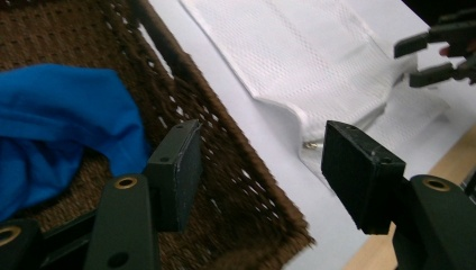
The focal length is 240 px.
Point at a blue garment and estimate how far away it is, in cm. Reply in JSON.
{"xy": [69, 109], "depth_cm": 19.0}
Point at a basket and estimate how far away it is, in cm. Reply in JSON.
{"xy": [245, 233], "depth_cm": 21.6}
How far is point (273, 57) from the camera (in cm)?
35.4
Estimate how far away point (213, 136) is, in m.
0.184
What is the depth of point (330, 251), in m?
0.262
